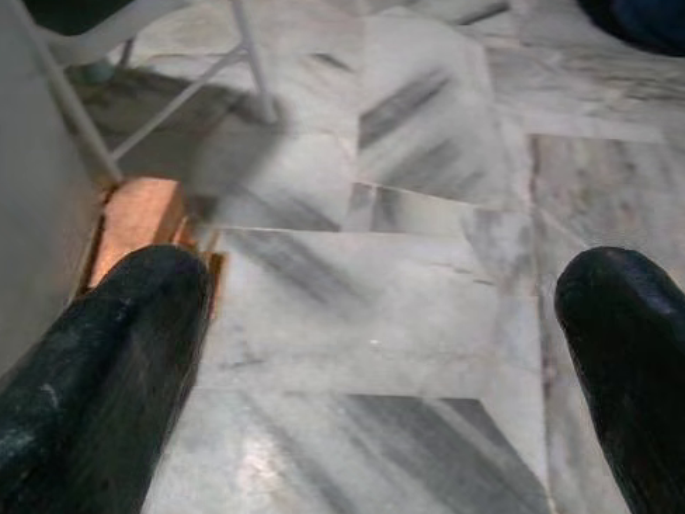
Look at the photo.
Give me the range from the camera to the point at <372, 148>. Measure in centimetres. 116.8 cm
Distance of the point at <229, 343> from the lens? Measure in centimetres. 88.7 cm
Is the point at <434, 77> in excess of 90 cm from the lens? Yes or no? yes
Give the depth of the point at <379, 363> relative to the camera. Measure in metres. 0.878 m
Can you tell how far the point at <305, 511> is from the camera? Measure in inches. 29.5 in
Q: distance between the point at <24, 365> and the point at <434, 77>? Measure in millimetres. 1357 mm
